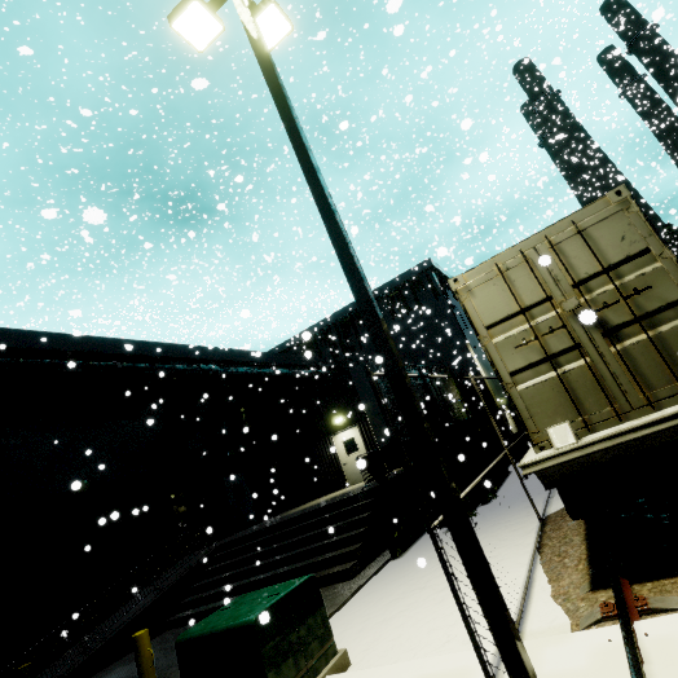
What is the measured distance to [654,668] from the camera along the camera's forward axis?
3.24 m

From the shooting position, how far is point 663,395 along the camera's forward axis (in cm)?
484

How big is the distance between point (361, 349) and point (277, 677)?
111 ft

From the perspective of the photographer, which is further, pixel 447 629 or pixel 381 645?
pixel 381 645

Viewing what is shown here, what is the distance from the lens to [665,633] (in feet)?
11.7

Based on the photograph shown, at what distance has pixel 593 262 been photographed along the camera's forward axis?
529cm

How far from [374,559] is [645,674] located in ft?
27.3

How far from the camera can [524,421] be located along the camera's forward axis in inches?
219

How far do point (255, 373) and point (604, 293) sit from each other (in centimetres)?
2053

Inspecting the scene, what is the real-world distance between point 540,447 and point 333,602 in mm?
5743

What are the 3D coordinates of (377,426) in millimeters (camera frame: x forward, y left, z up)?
(19343, -1785, -3953)

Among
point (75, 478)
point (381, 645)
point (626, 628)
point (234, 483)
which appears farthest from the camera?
point (234, 483)

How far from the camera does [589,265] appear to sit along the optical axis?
17.4ft

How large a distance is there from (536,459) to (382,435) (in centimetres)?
1441

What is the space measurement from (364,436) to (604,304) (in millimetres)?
15645

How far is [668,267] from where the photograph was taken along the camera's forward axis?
16.0 feet

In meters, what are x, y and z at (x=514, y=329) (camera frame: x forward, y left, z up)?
(5.75, -2.47, 0.15)

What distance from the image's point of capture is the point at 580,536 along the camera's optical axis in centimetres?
662

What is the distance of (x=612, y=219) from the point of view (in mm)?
5207

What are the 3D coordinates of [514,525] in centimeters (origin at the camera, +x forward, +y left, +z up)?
(911, -378, -398)

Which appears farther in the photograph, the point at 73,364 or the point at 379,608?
the point at 379,608

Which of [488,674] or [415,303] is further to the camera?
[415,303]

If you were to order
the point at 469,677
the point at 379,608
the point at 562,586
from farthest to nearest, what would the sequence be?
the point at 379,608, the point at 562,586, the point at 469,677
